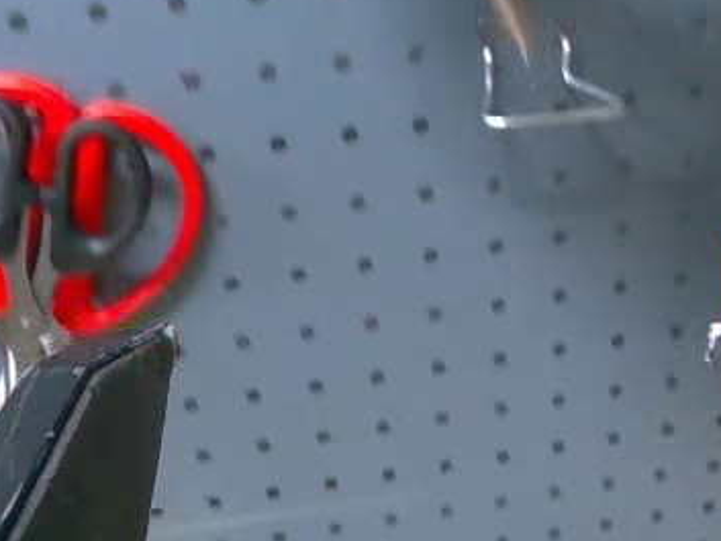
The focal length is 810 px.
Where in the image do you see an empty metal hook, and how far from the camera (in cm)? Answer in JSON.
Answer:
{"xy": [544, 94], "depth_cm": 27.4}

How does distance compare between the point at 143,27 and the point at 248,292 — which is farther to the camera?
the point at 248,292

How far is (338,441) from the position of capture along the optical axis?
33.0cm

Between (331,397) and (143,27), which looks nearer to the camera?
(143,27)

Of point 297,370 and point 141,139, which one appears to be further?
point 297,370

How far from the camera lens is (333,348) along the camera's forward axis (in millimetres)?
311

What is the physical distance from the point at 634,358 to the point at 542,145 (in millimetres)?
101

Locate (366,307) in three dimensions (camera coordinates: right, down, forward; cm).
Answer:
(0.2, 1.4, 30.4)

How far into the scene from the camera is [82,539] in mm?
74

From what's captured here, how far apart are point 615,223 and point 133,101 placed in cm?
17.5

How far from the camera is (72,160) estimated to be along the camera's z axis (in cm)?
25.2

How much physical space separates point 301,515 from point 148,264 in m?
0.133

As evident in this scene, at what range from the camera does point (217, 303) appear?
0.298 meters

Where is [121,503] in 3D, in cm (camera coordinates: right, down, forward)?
(-2.5, 2.4, 8.5)

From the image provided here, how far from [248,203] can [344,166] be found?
3.6 cm

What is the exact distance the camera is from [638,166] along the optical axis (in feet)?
0.942

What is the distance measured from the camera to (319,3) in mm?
256

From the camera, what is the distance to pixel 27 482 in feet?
0.222
